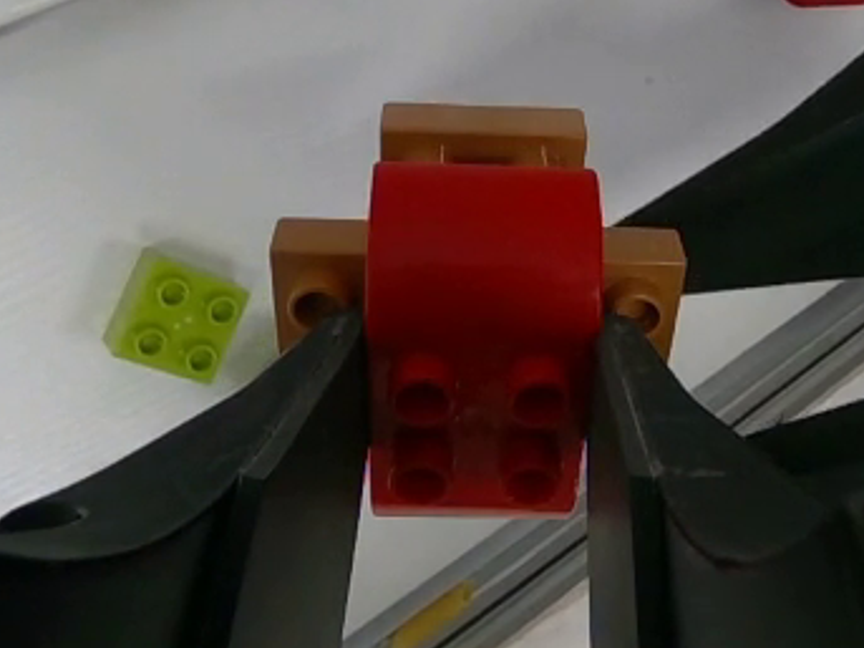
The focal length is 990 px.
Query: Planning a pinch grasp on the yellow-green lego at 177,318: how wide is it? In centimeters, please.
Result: 3 centimetres.
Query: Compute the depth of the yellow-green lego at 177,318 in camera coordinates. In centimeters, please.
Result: 30 centimetres.
